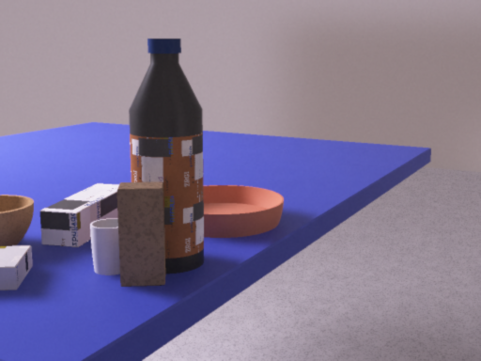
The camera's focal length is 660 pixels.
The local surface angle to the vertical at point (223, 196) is 11 deg.
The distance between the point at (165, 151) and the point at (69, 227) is 16.4 centimeters.
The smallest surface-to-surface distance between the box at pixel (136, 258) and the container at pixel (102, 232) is 0.5 centimeters.
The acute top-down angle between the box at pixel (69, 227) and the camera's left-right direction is 76 deg.
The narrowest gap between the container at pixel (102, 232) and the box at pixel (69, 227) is 6.4 centimeters.
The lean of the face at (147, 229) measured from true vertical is 0 deg.
